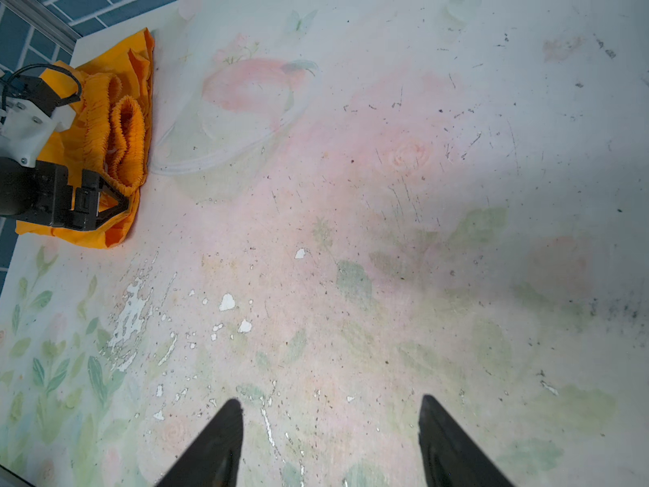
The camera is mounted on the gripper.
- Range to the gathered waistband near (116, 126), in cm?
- About 38.6 cm.
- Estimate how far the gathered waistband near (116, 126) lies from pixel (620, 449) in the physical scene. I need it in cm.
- About 59.4 cm.
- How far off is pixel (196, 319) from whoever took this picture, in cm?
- About 31.5 cm.
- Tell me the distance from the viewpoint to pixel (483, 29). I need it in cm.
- About 27.4 cm.
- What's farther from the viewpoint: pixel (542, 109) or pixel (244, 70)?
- Pixel (244, 70).
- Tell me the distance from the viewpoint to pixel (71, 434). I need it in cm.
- About 34.4 cm.
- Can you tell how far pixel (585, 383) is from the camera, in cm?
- About 18.6 cm.
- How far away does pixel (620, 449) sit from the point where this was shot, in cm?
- About 17.3 cm.
